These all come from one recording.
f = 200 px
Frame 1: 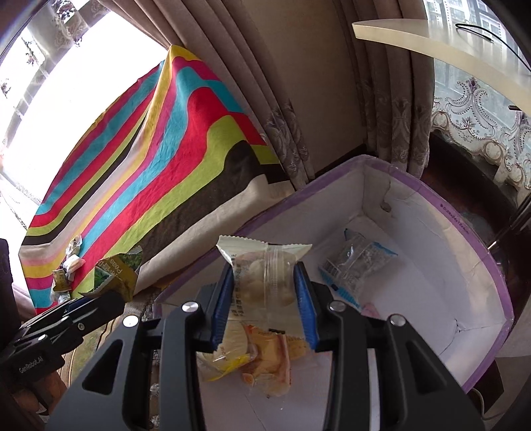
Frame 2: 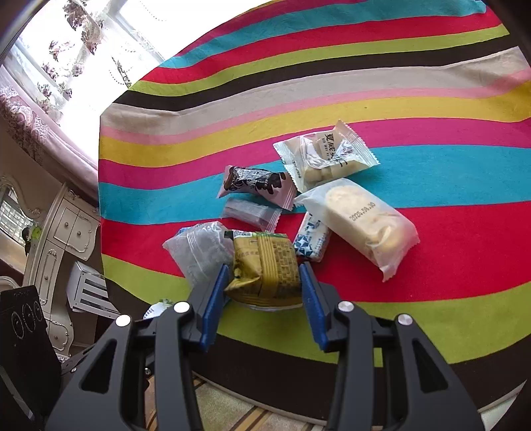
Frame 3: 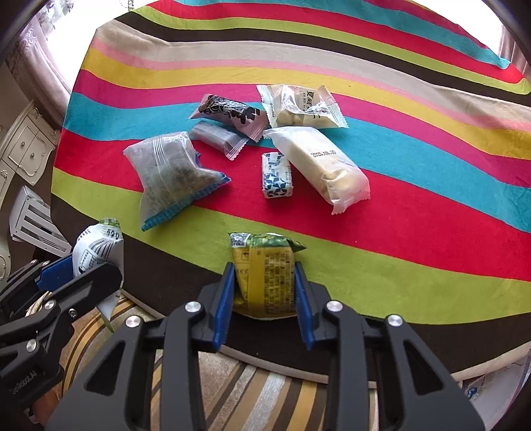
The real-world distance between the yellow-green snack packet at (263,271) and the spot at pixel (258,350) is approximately 5.5 cm.
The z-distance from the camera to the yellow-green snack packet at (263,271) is 10.9 cm.
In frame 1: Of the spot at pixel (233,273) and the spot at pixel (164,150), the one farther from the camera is the spot at pixel (164,150).
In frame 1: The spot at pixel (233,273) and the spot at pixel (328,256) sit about 18.1 cm from each other.
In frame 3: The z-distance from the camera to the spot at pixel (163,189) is 13.5 cm.
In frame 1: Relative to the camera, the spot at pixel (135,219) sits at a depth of 26.4 cm.
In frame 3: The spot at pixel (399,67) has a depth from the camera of 21.4 cm.
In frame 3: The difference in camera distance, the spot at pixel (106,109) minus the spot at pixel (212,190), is 7.5 cm.
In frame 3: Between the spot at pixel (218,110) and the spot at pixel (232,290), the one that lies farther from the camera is the spot at pixel (218,110).
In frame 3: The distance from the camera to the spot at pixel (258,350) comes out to 11.1 cm.
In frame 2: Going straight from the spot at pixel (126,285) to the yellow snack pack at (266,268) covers 26.3 cm.
